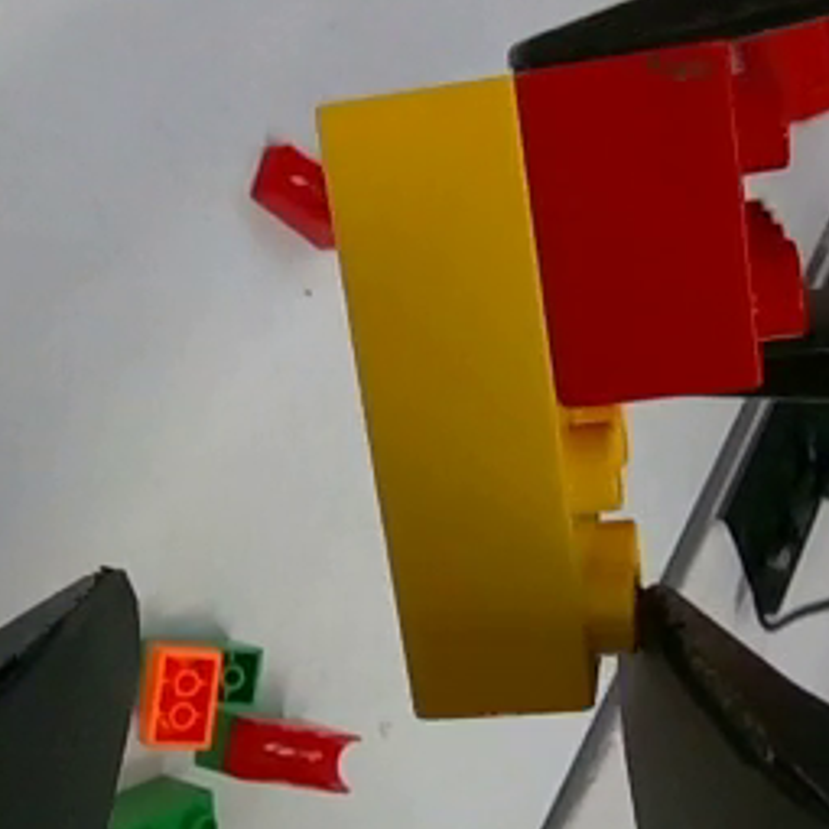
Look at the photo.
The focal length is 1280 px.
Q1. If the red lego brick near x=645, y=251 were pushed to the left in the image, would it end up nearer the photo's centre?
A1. yes

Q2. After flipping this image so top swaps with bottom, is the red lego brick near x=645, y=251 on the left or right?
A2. right

